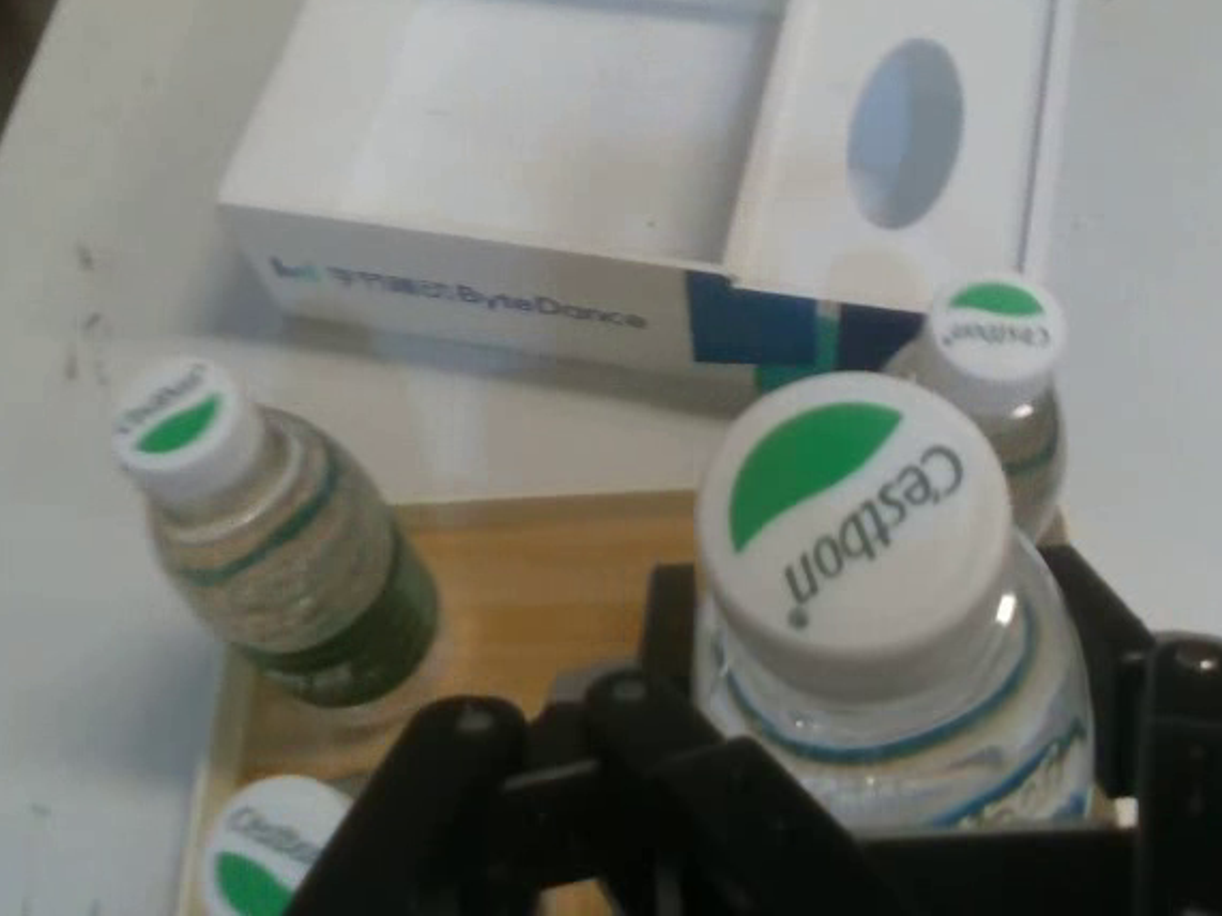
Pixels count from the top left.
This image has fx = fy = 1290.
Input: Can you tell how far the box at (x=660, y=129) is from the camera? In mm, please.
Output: 576 millimetres
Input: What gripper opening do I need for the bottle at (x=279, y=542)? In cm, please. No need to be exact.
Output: 6 centimetres
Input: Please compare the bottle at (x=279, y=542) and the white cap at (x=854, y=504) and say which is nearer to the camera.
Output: the white cap
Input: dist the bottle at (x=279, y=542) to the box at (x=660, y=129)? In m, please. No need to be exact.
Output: 0.30 metres
